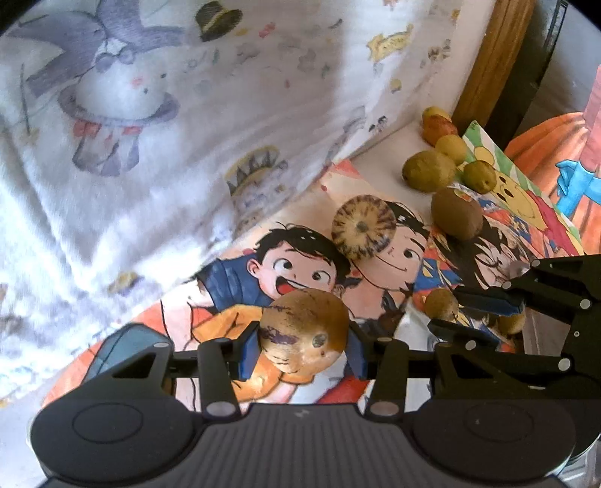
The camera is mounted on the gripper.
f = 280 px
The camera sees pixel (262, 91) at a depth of ten centimetres.
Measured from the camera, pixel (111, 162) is seven centimetres away.
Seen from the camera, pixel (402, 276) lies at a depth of twenty-three centimetres.
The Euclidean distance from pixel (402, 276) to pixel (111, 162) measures twenty-two centimetres.
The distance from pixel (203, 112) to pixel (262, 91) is three centimetres.
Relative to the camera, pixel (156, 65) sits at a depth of six centimetres.
